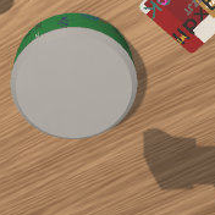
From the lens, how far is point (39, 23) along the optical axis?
30.8 cm

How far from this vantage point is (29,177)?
0.385m

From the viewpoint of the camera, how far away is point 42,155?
1.226 feet

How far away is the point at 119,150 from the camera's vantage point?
1.233 feet

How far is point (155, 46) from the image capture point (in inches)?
13.02

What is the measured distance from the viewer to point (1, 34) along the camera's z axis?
31.7cm

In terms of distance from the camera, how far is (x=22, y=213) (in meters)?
0.406
